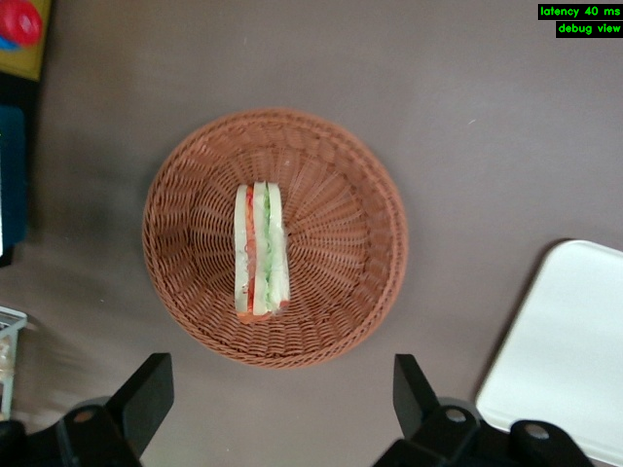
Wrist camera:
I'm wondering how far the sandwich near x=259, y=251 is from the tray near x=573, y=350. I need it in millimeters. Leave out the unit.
410

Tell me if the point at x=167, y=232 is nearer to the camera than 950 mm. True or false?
True

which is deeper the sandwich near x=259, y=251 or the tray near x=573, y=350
tray

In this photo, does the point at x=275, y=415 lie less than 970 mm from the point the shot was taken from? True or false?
True

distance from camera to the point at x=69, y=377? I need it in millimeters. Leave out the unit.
542

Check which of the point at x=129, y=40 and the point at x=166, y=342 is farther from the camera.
point at x=166, y=342

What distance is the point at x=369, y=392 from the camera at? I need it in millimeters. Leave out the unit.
509

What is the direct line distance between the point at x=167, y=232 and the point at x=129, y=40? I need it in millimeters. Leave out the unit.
222

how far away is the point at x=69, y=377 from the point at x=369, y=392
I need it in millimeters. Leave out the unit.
430

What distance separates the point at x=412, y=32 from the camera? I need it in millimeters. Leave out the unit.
403

